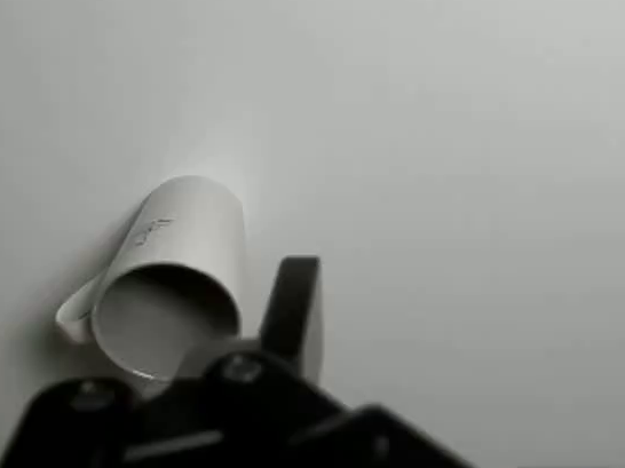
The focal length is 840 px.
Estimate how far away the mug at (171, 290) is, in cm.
55.7
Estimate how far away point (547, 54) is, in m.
0.570
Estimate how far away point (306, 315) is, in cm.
13.3
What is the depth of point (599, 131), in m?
0.601
